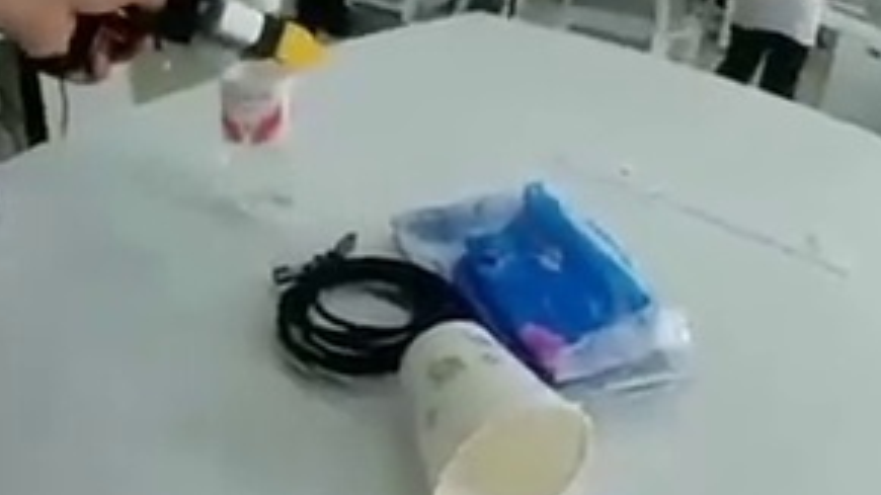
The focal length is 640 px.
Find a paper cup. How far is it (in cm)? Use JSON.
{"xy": [505, 441], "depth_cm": 25.2}
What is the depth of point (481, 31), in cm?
106.1
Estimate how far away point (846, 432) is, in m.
0.340
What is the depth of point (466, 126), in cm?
67.4
